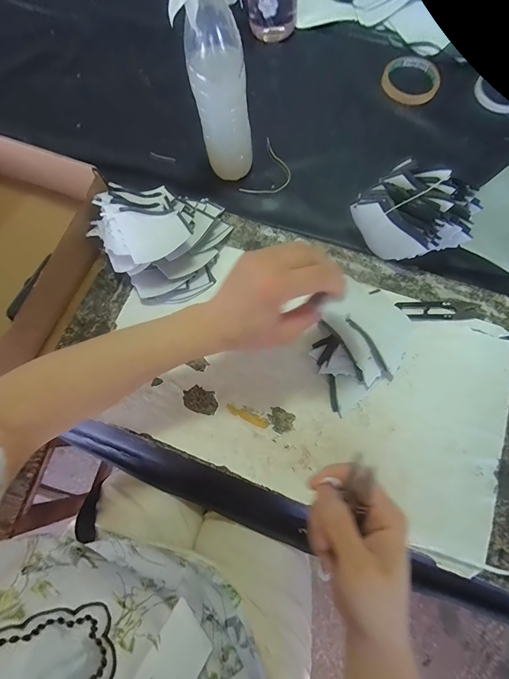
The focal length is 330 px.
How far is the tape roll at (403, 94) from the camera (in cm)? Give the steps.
Endpoints: (380, 81), (440, 81)
True span ≈ 9.4 cm
Span in pixels = 440 - 380 = 60 px
Distance from the camera = focal length · true span / span in pixels = 330 · 9.4 / 60 = 51.7 cm
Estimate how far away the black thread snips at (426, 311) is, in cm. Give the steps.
Endpoints: (400, 310), (455, 310)
True span ≈ 6.5 cm
Span in pixels = 455 - 400 = 55 px
Distance from the camera = focal length · true span / span in pixels = 330 · 6.5 / 55 = 39.0 cm
